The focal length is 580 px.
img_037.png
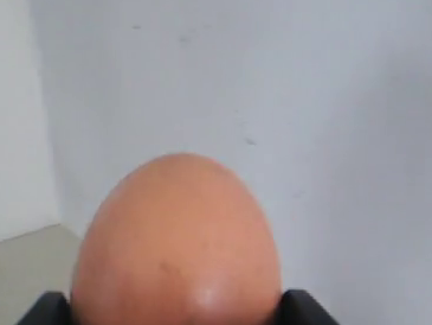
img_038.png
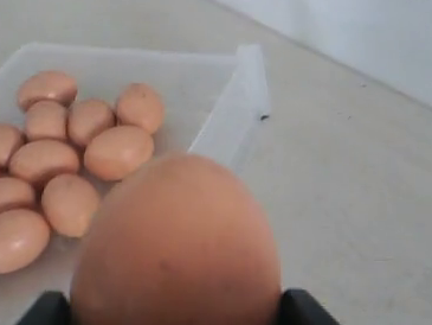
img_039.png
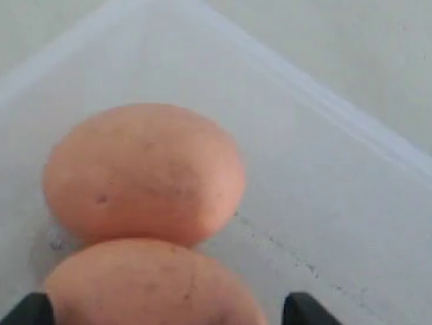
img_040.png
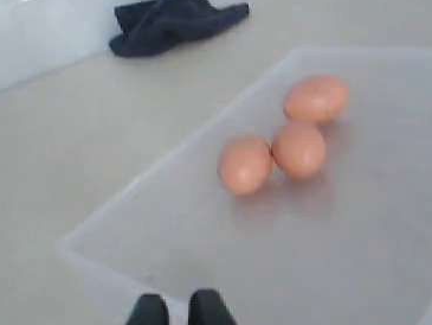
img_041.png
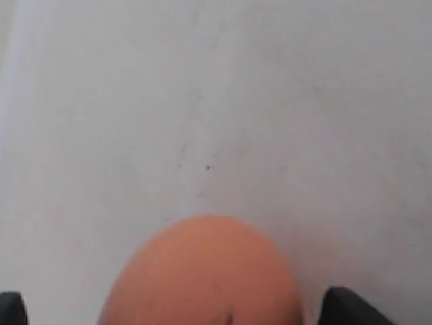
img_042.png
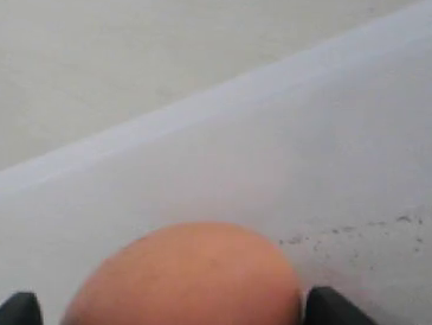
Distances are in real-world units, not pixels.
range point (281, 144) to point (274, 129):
0.2 inches
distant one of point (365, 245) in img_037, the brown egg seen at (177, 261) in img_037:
point (365, 245) in img_037
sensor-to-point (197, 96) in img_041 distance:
6.4 inches
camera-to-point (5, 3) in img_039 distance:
8.7 inches
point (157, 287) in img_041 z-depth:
4.0 inches
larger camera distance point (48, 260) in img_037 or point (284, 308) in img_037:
point (48, 260) in img_037
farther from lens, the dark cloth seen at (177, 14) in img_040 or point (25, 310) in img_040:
the dark cloth seen at (177, 14) in img_040
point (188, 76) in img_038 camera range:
19.9 inches
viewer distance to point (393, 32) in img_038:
19.2 inches
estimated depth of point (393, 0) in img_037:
18.0 inches
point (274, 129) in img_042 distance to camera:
6.3 inches
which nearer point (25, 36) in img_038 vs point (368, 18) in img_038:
point (368, 18) in img_038
